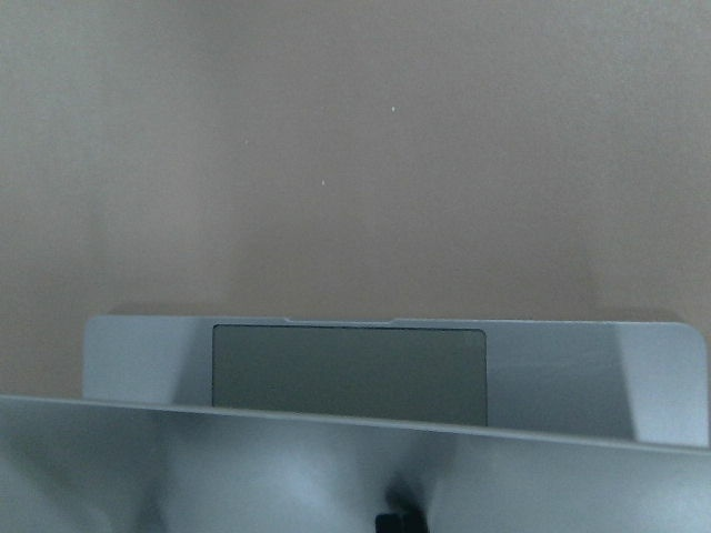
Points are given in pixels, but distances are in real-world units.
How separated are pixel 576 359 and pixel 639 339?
0.085 ft

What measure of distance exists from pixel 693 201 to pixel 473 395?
0.123m

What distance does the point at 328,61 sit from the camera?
0.263m

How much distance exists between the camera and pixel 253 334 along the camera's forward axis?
0.260m

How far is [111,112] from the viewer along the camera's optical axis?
0.302 m

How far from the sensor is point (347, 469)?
174 mm

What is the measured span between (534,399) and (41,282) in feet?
0.942

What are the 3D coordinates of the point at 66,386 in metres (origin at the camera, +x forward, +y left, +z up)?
(0.303, 0.172, -0.072)

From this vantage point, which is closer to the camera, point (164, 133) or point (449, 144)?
point (449, 144)

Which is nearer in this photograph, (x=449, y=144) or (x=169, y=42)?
(x=449, y=144)

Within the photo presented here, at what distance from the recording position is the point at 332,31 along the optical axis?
263mm

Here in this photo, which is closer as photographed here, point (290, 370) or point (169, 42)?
point (290, 370)

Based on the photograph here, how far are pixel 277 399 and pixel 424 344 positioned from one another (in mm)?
79

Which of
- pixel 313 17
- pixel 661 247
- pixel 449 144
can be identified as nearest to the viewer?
pixel 661 247

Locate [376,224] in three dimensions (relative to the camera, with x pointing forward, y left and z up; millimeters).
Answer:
(252, -9, 20)

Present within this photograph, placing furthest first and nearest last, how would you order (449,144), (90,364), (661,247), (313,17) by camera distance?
(90,364) → (313,17) → (449,144) → (661,247)

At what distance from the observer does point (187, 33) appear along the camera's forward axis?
289 millimetres

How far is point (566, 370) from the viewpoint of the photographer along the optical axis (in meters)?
0.217

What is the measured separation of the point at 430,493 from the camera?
0.168 metres

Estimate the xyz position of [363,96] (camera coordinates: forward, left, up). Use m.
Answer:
(0.256, -0.003, 0.084)

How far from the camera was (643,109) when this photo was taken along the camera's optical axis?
0.219 metres

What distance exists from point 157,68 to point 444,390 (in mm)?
237
